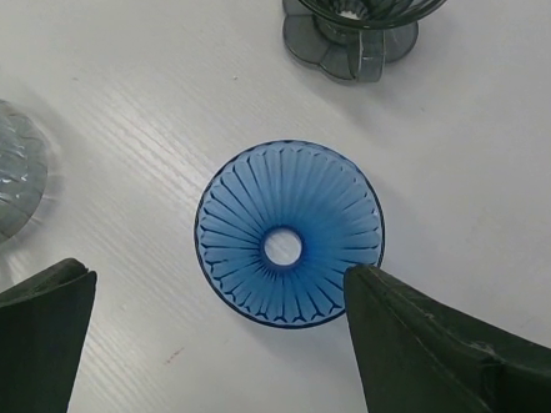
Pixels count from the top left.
closer: the surface at (329, 19) or the surface at (366, 288) = the surface at (366, 288)
true distance the surface at (462, 308) to the surface at (135, 53) = 28cm
depth to the surface at (43, 222) = 32cm
sensor-to-surface at (372, 174) distance = 34cm
the surface at (462, 308) camera distance = 32cm
the surface at (135, 53) depth (from camera) = 35cm
depth reading for the surface at (520, 260) = 33cm
